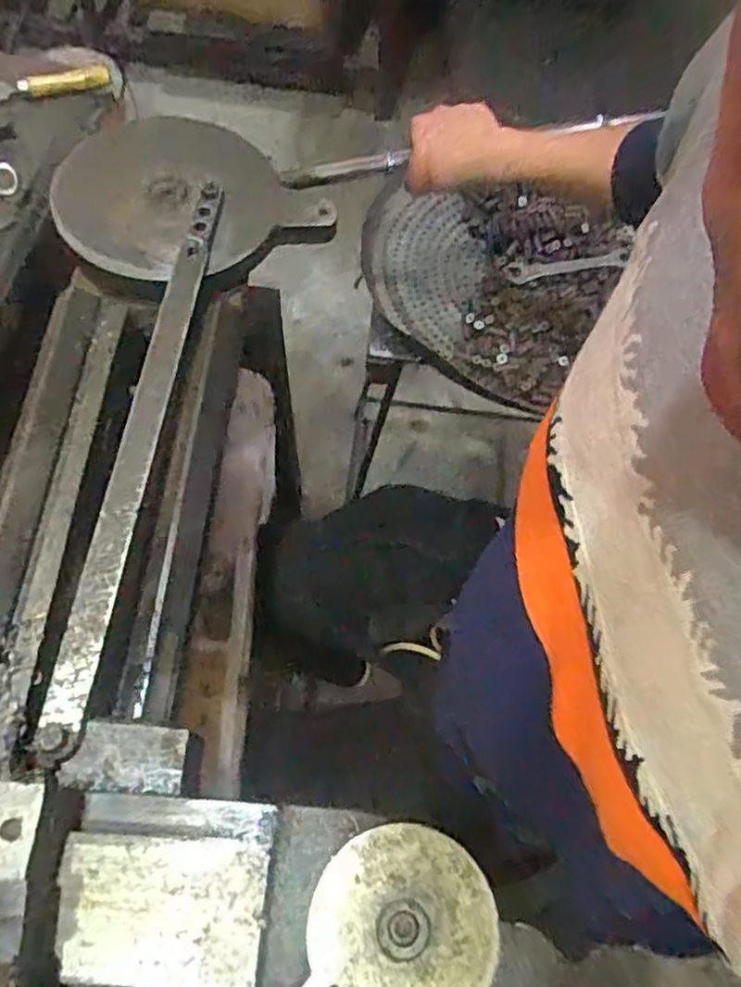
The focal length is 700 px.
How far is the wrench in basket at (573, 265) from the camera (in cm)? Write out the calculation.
Edges: (505, 276), (627, 258)
Real size ≈ 14.4 cm
Size in the image = sqrt((627 - 505)^2 + (276 - 258)^2) = 123 px
Distance = focal length * real size / size in the image = 700 * 14.4 / 123 = 82.0 cm
